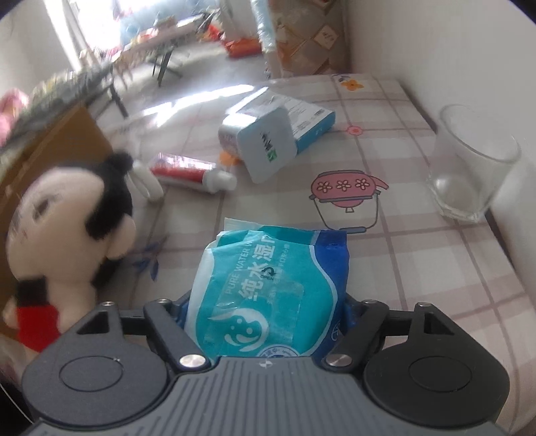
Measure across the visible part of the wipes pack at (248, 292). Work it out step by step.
True size ~ 6.8 cm
Edge pixels: (192, 286), (343, 303)
Apparent size = sqrt((343 - 192)**2 + (303 - 286)**2) = 152 px
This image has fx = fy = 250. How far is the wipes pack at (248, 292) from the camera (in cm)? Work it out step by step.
Depth = focal length * true size / apparent size = 250 * 6.8 / 152 = 11.2 cm
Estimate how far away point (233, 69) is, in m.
1.62
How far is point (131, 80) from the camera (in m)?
2.26
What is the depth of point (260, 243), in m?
0.12
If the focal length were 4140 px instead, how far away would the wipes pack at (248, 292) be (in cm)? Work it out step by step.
Depth = focal length * true size / apparent size = 4140 * 6.8 / 152 = 185.2 cm
